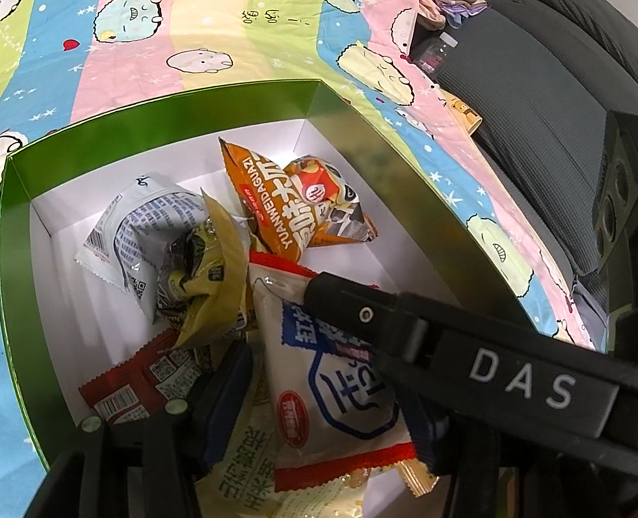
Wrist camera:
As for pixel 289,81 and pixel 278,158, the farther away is pixel 278,158.
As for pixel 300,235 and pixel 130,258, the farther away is pixel 300,235.
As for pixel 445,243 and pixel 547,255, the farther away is pixel 547,255.
